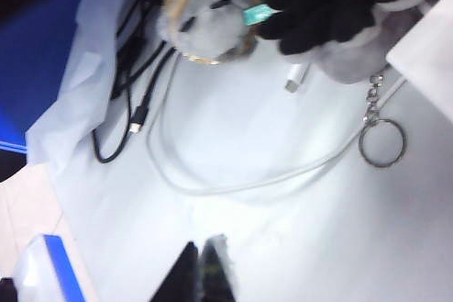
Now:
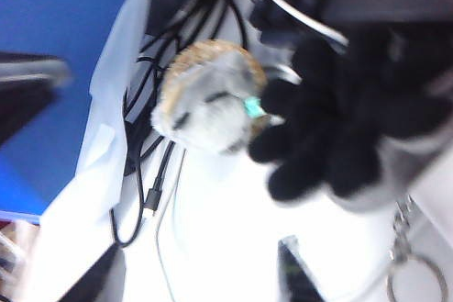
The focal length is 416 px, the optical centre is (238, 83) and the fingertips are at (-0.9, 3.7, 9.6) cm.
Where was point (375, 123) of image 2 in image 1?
out of view
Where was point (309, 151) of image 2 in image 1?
[313, 22]
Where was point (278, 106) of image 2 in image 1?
[282, 1]
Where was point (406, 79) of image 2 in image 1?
out of view
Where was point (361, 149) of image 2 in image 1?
[360, 9]
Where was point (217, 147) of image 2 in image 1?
[217, 51]
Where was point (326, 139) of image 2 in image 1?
[328, 13]
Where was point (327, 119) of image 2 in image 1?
[326, 4]
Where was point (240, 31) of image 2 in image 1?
out of view
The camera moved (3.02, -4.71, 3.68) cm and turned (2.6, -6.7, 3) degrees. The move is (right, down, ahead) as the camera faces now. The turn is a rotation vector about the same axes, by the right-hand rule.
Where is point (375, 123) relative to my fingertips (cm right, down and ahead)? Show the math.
Match in image 1: out of view, so can't triangulate
Estimated depth ≈ 13.6 cm
Right of the camera = (x - centre x) · depth / focal length = (375 - 238) · 13.6 / 416 = 4.5 cm
Down from the camera = (y - centre y) · depth / focal length = (123 - 83) · 13.6 / 416 = 1.3 cm
Offset = (right, down, depth) - fingertips = (4.5, 1.3, 13.6) - (-0.9, 3.7, 9.6) = (5.4, -2.4, 4.0) cm
Is that point where the fingertips would close? no
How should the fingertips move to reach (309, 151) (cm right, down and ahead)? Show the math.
Match in image 1: (313, 22)
Lens distortion: small
Corrected for the turn = (313, 22) rotated by (-2.6, 6.7, -3) degrees = (361, 35)
Parallax in y = 35 - 151 = -116 px
Pixels from centre = 35 - 83 = -48 px
Depth = (focal length · move down - pixels from centre · move ahead) / parallax = (416 · (-4.71) - (-48) · 3.68) / (-116) = (-1959.36 - (-176.64)) / (-116) = -1782.72 / (-116) = 15.4 cm
Right of the camera = (x - centre x) · depth / focal length = (309 - 238) · 15.4 / 416 = 2.6 cm
Down from the camera = (y - centre y) · depth / focal length = (151 - 83) · 15.4 / 416 = 2.5 cm
Offset = (right, down, depth) - fingertips = (2.6, 2.5, 15.4) - (-0.9, 3.7, 9.6) = (3.5, -1.2, 5.8) cm
Is that point where the fingertips would close? no
